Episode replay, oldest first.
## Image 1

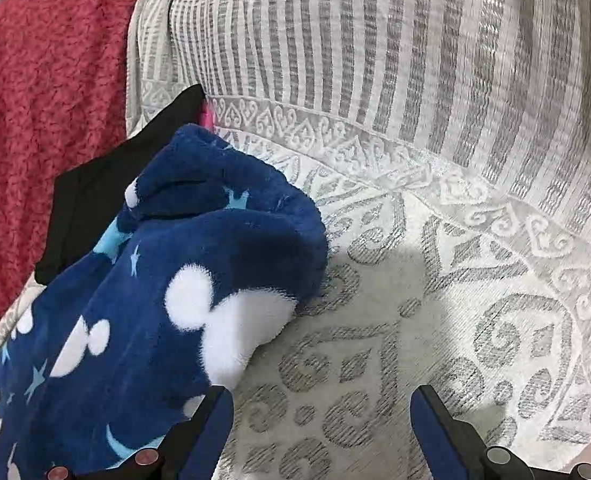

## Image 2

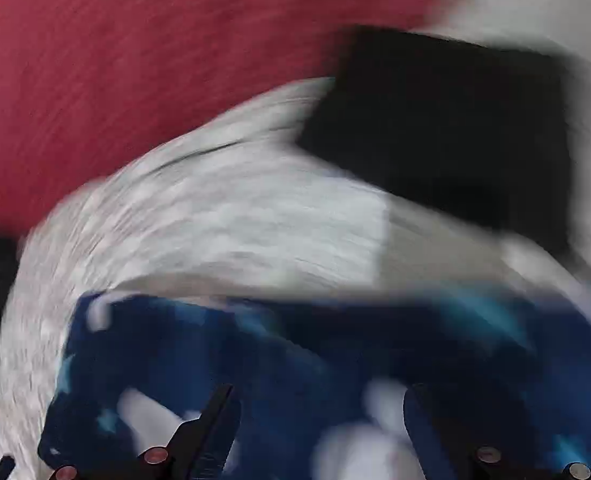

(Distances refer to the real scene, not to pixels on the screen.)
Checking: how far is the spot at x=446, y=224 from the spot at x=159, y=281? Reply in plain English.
289 mm
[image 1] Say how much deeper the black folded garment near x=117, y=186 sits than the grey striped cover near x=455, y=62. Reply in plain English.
Just about 186 mm.
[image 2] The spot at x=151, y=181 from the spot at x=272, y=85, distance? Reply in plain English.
Estimated: 202 mm.
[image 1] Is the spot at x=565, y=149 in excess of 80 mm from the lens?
yes
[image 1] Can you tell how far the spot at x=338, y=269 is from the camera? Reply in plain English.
Close to 180 mm.
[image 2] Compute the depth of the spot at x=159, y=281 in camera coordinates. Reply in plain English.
The camera is 335 mm from the spot at x=159, y=281.
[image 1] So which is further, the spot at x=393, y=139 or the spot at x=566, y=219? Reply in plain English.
the spot at x=393, y=139
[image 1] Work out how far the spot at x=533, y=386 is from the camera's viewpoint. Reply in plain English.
100 mm, roughly.
